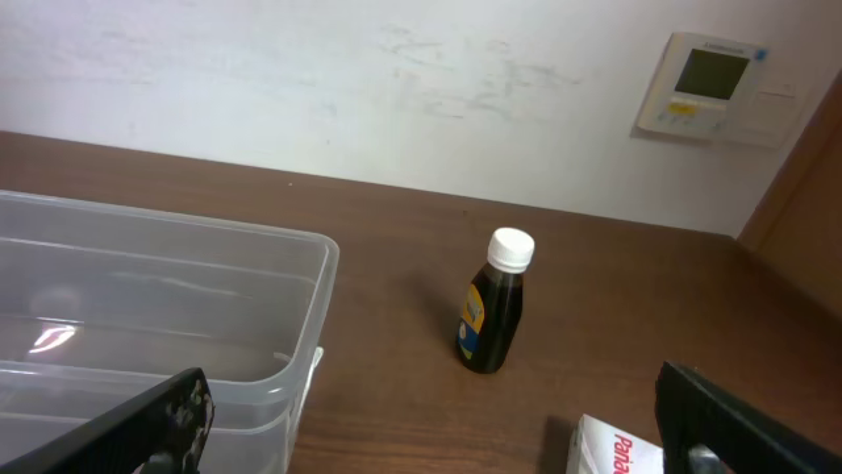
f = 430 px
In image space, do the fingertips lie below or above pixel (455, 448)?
above
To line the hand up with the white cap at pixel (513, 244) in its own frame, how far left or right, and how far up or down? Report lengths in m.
0.065 meters right; 0.056 meters down
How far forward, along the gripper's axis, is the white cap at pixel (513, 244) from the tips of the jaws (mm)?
194 millimeters
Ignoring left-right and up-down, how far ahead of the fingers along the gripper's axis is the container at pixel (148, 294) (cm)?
17.9 centimeters
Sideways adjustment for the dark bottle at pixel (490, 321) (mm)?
52 millimeters right
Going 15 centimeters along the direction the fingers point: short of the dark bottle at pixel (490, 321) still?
yes
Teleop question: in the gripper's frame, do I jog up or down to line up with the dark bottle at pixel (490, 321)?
down
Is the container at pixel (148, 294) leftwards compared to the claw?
yes
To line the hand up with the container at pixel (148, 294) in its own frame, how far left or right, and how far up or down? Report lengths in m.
0.190 meters left; 0.089 meters down
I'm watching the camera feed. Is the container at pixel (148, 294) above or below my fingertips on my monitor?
above
